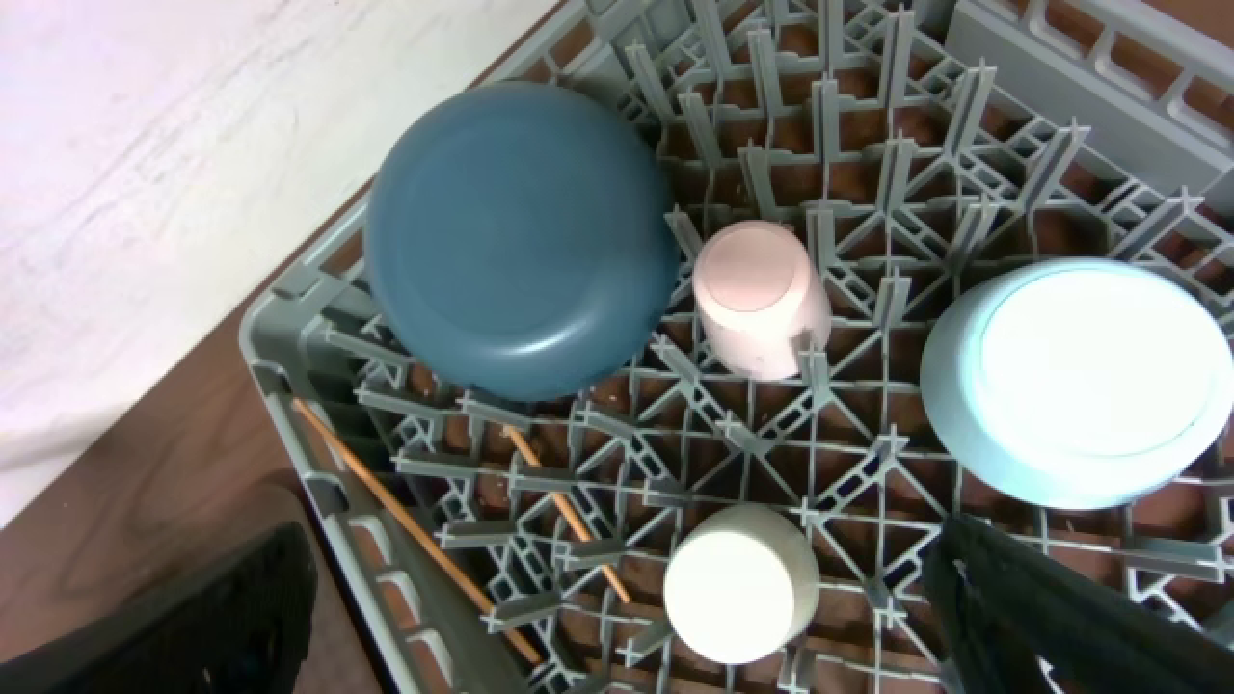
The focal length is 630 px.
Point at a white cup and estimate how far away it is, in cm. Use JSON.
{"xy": [743, 567], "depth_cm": 27.3}
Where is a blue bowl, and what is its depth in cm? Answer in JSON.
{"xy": [521, 247], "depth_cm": 35.1}
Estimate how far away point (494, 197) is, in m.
0.35
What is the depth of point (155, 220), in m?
0.47
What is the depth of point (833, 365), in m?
0.37
